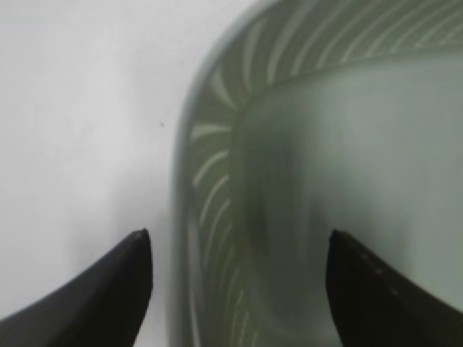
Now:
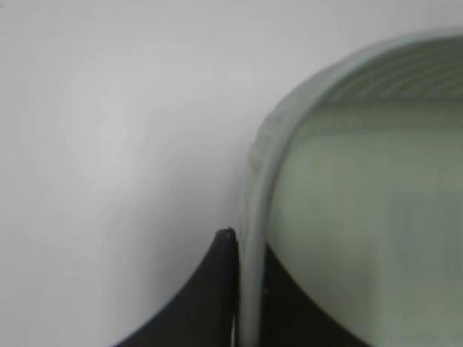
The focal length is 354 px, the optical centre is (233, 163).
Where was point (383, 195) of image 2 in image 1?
out of view
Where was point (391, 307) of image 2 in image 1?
out of view
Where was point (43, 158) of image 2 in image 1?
out of view
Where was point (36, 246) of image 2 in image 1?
out of view
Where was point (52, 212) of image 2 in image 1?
out of view
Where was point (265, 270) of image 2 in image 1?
on the gripper
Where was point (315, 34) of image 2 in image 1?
out of view
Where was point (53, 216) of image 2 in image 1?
out of view
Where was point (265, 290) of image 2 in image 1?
on the gripper
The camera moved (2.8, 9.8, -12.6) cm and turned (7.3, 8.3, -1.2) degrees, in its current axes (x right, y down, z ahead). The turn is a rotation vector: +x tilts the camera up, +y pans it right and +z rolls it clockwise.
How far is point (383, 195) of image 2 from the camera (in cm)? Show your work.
Match in image 1: out of view, so can't triangulate
Depth ≈ 18.9 cm
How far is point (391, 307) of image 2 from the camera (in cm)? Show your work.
Match in image 1: out of view, so can't triangulate
Depth ≈ 19.2 cm
